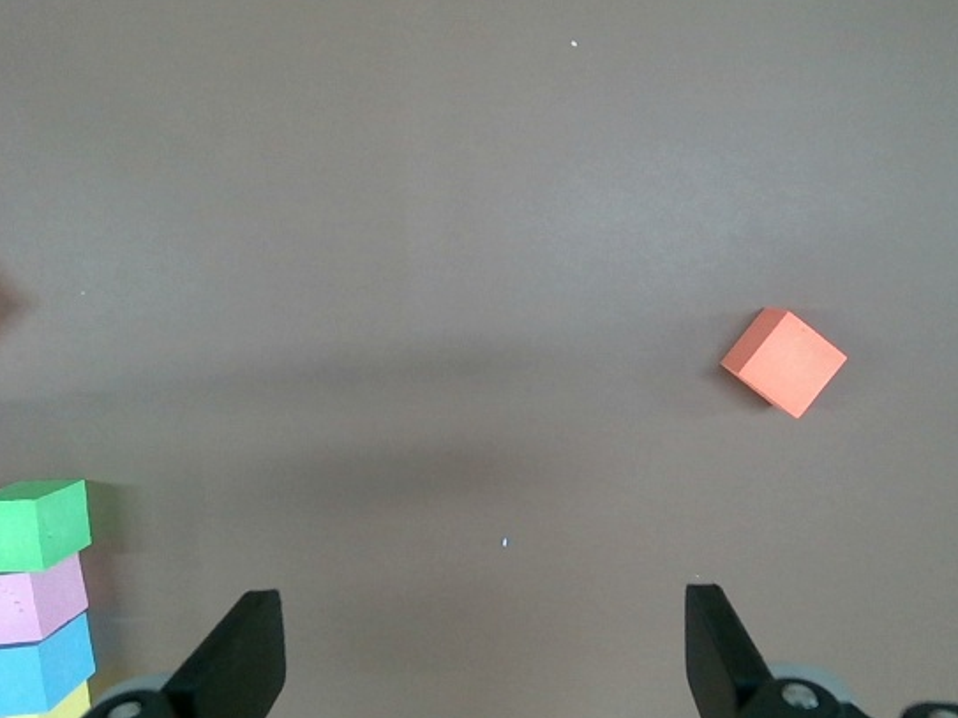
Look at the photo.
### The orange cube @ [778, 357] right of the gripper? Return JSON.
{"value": true}

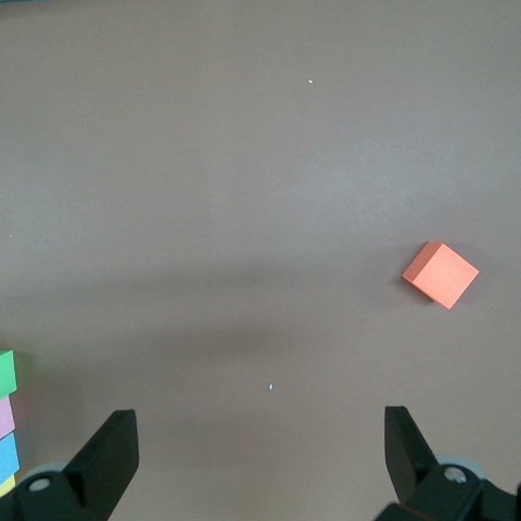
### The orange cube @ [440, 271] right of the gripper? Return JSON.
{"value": true}

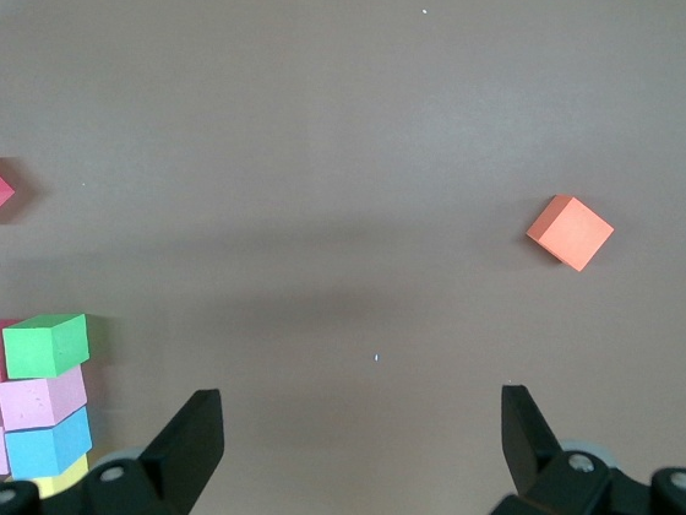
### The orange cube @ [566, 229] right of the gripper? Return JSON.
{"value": true}

